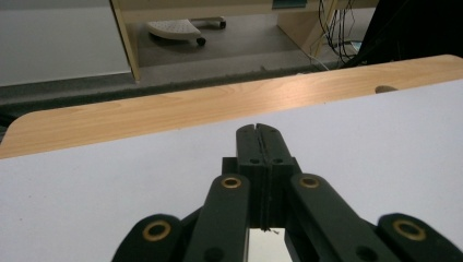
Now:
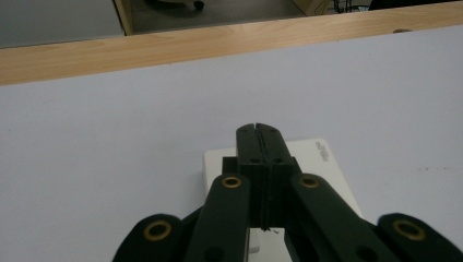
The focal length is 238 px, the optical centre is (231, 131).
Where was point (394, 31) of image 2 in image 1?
[376, 88]
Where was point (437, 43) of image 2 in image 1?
[412, 102]
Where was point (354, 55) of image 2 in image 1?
[339, 116]
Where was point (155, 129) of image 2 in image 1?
[168, 193]
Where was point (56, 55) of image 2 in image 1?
[79, 117]
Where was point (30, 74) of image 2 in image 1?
[57, 136]
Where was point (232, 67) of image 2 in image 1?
[233, 130]
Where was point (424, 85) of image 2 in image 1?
[400, 145]
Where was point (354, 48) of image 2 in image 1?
[339, 109]
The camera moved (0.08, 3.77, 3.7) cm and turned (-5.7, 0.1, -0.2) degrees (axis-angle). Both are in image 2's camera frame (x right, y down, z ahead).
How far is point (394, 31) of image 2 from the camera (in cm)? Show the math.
Match in image 1: (376, 88)
Lens distortion: small
Corrected for the turn = (376, 88) rotated by (5.7, -0.1, 0.2) degrees = (379, 64)
Disparity in y = 64 − 31 = 33 px
Pixels from centre = 64 − 131 = -67 px
Depth = (focal length × move down − pixels from centre × move ahead) / disparity = (238 × 3.77 − (-67) × 3.7) / 33 = (897.26 − (-247.9)) / 33 = 1145.16 / 33 = 34.7 cm
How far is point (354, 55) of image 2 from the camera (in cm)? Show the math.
Match in image 1: (339, 116)
Lens distortion: small
Corrected for the turn = (339, 116) rotated by (5.7, -0.1, 0.2) degrees = (340, 92)
Disparity in y = 92 − 55 = 37 px
Pixels from centre = 92 − 131 = -39 px
Depth = (focal length × move down − pixels from centre × move ahead) / disparity = (238 × 3.77 − (-39) × 3.7) / 37 = (897.26 − (-144.3)) / 37 = 1041.56 / 37 = 28.2 cm
